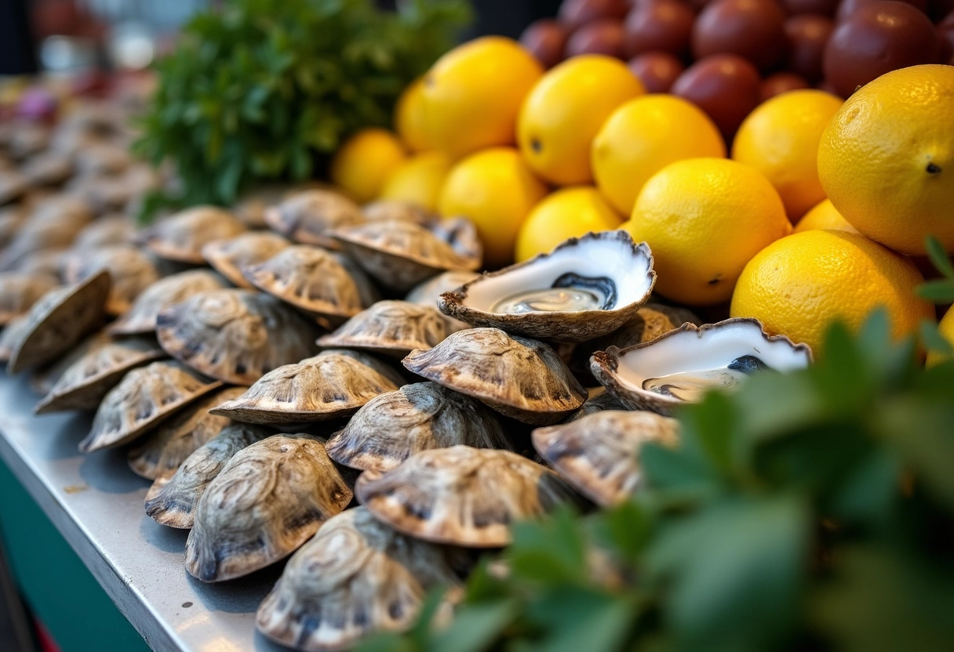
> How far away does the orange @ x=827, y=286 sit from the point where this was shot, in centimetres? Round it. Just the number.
43
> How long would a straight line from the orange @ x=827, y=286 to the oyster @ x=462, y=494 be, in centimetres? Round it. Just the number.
18
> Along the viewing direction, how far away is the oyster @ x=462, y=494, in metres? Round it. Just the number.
0.37
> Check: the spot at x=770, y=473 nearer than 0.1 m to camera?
no
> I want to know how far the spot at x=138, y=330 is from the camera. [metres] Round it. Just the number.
0.57
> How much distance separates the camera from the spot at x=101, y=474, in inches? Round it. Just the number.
21
